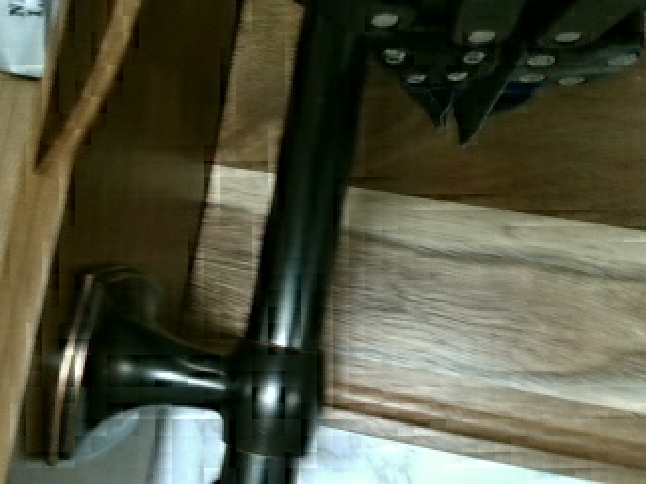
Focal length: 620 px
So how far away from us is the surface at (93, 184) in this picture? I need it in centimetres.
16.2 centimetres.

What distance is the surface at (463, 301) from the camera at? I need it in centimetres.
23.2 centimetres.

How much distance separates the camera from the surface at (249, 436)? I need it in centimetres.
16.4 centimetres.

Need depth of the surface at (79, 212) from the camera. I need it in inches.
6.2 inches.

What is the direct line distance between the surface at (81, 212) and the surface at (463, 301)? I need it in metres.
0.139 metres.

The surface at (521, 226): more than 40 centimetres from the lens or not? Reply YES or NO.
NO.

